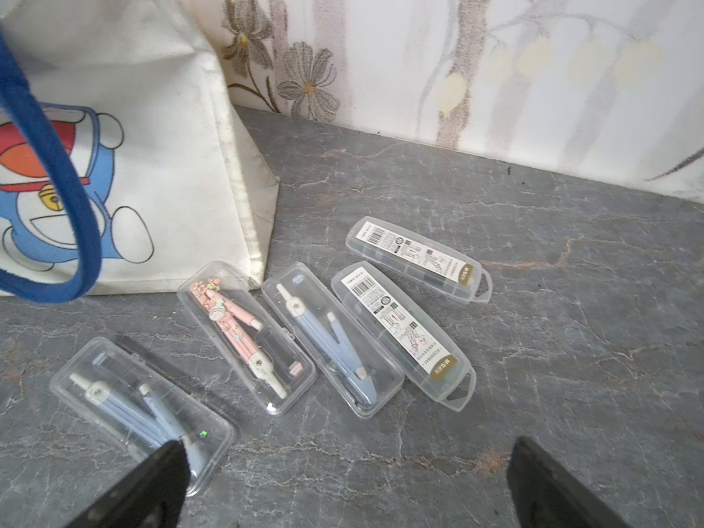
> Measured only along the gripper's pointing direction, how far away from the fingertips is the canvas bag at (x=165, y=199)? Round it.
~19 centimeters.
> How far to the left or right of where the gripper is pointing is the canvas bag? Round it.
Left 14 centimeters.
